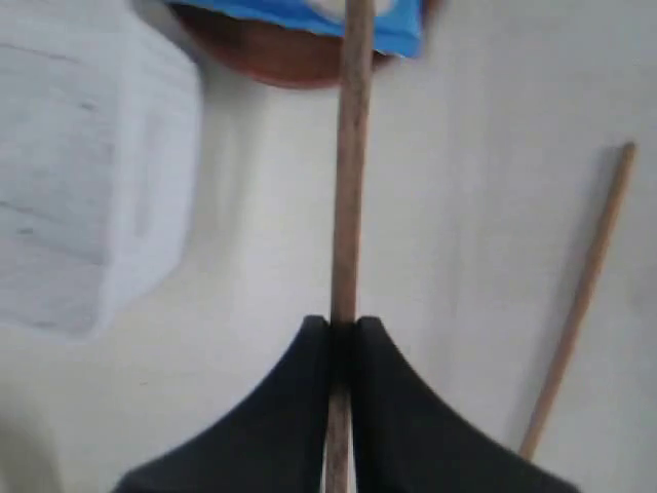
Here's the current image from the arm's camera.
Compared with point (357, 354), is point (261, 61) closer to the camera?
no
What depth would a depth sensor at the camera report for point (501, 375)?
0.282 m
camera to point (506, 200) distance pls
0.267 m
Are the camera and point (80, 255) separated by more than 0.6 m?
no
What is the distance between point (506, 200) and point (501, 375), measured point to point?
0.097 m
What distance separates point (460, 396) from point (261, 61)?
0.213 m
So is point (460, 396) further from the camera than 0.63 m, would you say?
no
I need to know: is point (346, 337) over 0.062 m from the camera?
yes
